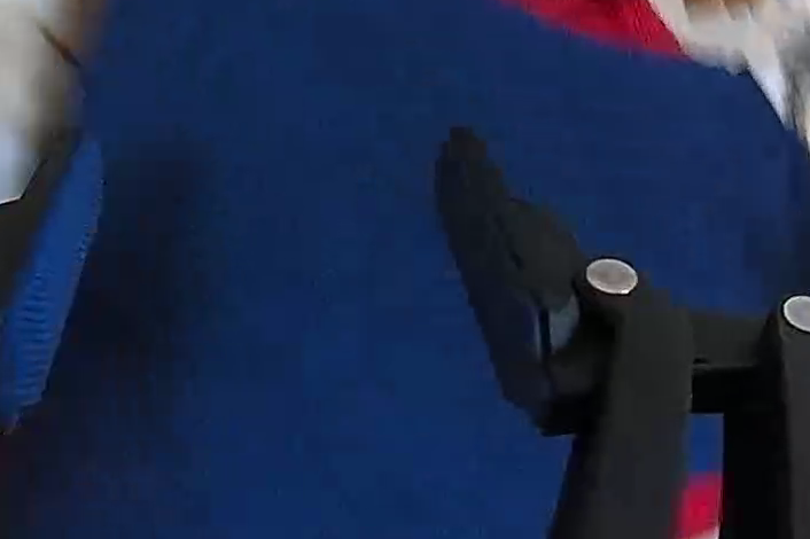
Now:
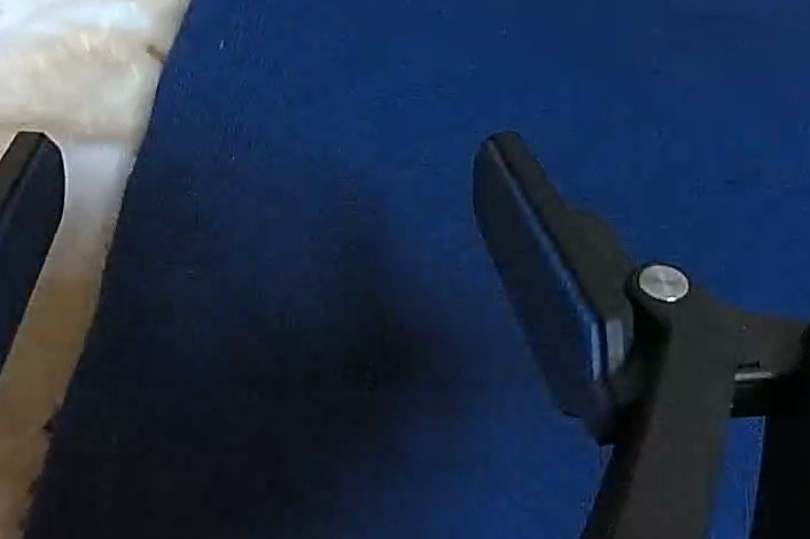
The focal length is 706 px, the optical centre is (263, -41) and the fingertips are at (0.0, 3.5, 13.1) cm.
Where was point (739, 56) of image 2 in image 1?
[578, 123]
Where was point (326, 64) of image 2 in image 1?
[241, 80]
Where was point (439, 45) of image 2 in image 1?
[340, 75]
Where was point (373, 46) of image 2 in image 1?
[283, 67]
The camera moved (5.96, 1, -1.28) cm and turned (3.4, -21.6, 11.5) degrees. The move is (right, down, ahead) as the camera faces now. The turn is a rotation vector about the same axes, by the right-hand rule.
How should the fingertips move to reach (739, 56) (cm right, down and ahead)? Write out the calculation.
In image 1: (578, 123)
Lens distortion: too large to triangulate
Depth by eye ≈ 20.1 cm
Right of the camera ≈ 16.4 cm
Down from the camera ≈ 3.3 cm
From the fingertips = (right, down, depth) − fingertips = (16.4, 3.3, 20.1) − (0.0, 3.5, 13.1) = (16.4, -0.2, 7.0) cm
If I closed now, would that point be between the fingertips? no
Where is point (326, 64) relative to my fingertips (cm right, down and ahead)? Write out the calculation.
In image 1: (241, 80)
Lens distortion: small
With the camera's turn undone = (241, 80) rotated by (-3.4, 21.6, -11.5) degrees = (549, 108)
Disparity in x = 549 − 326 = 223 px
Pixels from centre = 549 − 263 = 286 px
Depth = (focal length × move right − pixels from centre × move ahead) / disparity = (706 × 5.96 − 286 × (-1.28)) / 223 = (4207.76 − (-366.08)) / 223 = 4573.84 / 223 = 20.5 cm
Right of the camera = (x − centre x) × depth / focal length = (326 − 263) × 20.5 / 706 = 1.8 cm
Down from the camera = (y − centre y) × depth / focal length = (64 − (-41)) × 20.5 / 706 = 3.0 cm
From the fingertips = (right, down, depth) − fingertips = (1.8, 3.0, 20.5) − (0.0, 3.5, 13.1) = (1.8, -0.5, 7.4) cm
If I closed now, would that point be between the fingertips? no
